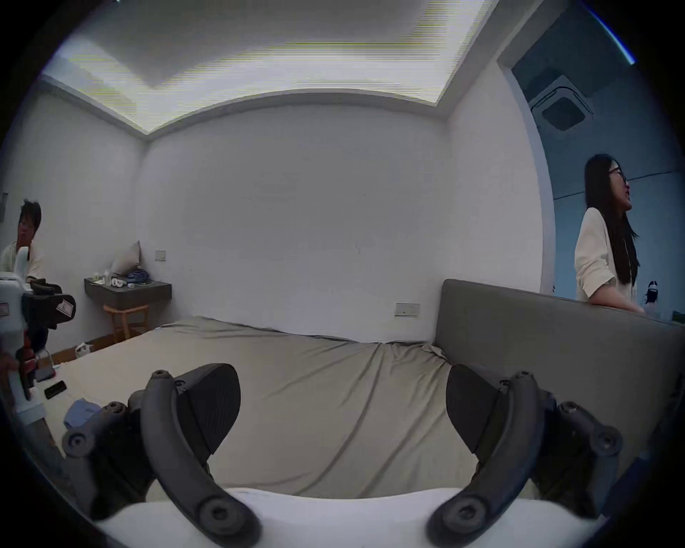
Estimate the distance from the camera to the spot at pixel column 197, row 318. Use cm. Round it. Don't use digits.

one hundred thirty-six centimetres

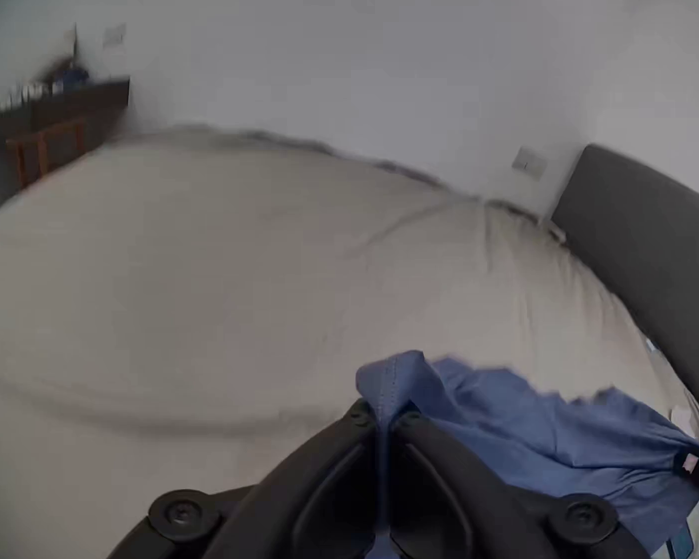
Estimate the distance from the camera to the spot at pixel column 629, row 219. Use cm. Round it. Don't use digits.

seventy centimetres

